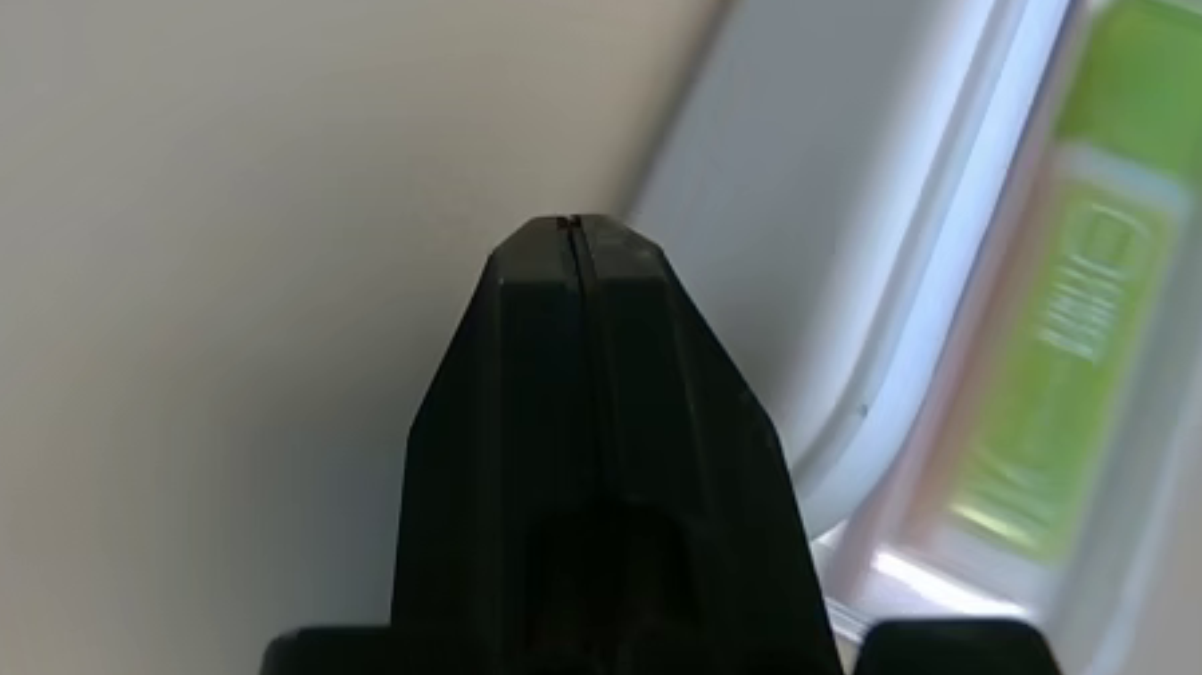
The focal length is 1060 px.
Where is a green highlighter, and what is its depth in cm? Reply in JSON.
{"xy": [1139, 129], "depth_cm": 19.6}
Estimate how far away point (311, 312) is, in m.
0.199
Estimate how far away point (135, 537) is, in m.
0.187
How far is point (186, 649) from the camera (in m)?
0.181
